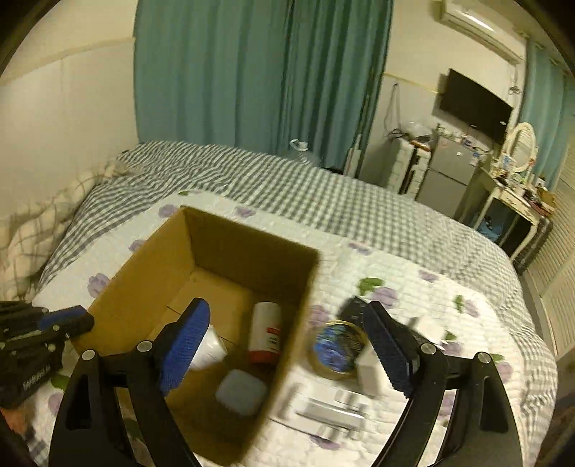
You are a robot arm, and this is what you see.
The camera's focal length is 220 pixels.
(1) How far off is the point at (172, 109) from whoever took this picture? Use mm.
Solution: 922mm
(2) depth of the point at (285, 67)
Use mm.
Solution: 1677mm
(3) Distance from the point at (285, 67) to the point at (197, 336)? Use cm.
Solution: 234.8cm
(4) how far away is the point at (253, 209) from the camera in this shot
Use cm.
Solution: 43.9cm
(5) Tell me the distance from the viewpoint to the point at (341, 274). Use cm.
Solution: 34.4cm
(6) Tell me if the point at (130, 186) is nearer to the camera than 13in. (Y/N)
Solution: N
